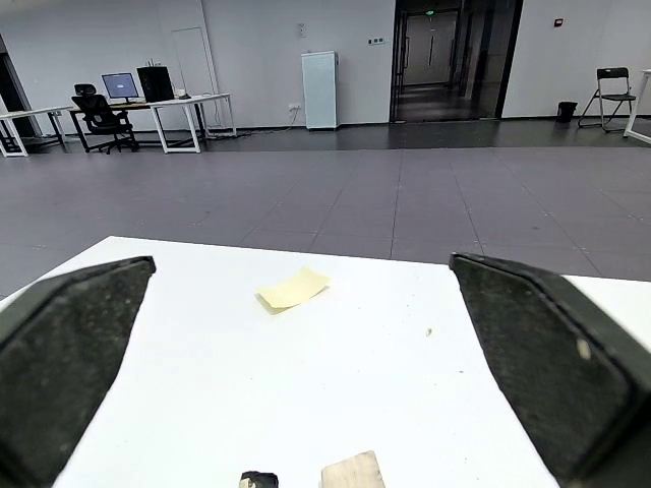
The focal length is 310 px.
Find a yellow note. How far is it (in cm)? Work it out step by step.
Position in the image: (306, 284)
Edges: (267, 302), (322, 275)
Size in the image = sqrt((322 - 267)^2 + (302 - 275)^2) = 61 px
Actual size: about 8.7 cm
Depth = focal length * actual size / size in the image = 310 * 8.7 / 61 = 44.2 cm
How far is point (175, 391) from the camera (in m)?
0.286
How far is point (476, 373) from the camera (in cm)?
27.9
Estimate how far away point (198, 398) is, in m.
0.279
